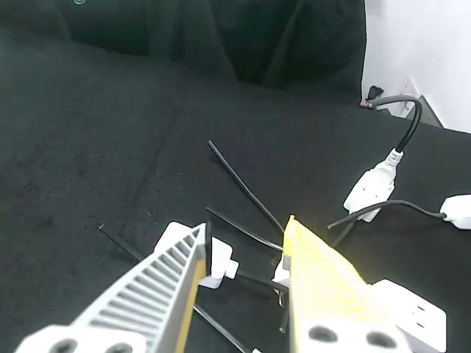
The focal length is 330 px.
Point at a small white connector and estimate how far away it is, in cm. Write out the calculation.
Position in the image: (457, 206)
Opposite edges: (455, 196), (455, 225)
Size in the image = 225 − 196 = 29 px
Actual size ≈ 2.8 cm
Distance = focal length × actual size / size in the image = 330 × 2.8 / 29 = 31.9 cm
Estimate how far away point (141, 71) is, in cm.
40.4
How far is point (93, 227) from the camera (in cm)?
24.7
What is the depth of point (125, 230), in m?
0.250
